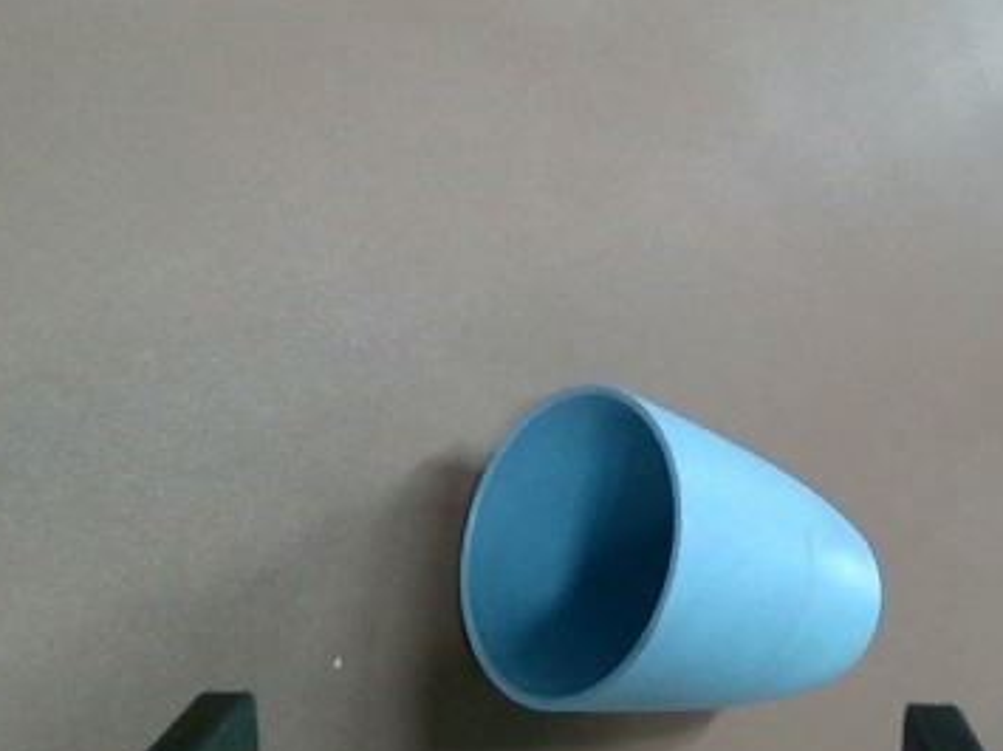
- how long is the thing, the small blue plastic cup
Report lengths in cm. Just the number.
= 10.8
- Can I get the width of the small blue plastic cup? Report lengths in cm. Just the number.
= 6.8
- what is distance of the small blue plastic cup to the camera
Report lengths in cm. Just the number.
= 30.4
